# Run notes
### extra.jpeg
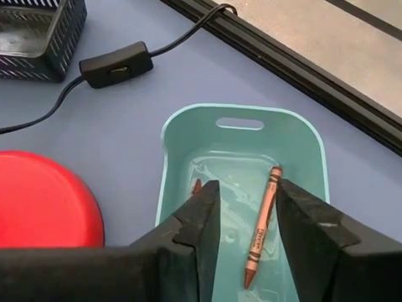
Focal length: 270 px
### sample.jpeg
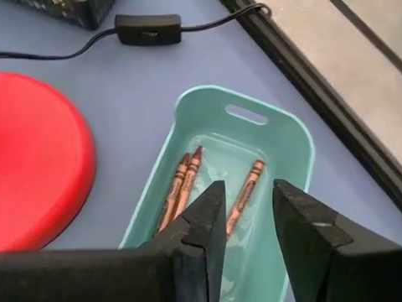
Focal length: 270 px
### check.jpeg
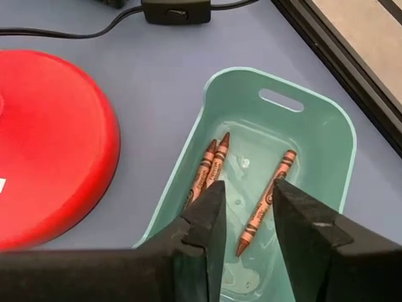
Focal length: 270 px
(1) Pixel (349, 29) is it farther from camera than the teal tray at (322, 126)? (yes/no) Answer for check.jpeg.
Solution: Yes.
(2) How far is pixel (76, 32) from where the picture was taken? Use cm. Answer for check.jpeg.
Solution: 25.3 cm.
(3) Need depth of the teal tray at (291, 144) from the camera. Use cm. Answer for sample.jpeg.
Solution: 20.6 cm.
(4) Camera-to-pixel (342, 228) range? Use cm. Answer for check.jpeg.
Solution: 6.3 cm.
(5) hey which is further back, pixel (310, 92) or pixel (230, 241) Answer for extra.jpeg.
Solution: Pixel (310, 92).
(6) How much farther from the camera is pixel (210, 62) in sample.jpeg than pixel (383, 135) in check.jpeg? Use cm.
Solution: 4.6 cm.
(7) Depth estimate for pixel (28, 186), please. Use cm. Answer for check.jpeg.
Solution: 18.7 cm.
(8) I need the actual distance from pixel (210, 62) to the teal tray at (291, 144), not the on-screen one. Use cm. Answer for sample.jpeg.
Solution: 12.5 cm.
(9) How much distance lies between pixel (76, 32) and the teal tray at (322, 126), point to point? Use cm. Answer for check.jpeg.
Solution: 22.7 cm.
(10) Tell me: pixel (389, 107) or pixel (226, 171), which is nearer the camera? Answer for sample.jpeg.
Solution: Pixel (226, 171).
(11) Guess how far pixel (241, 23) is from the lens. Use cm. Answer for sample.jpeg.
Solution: 29.3 cm.
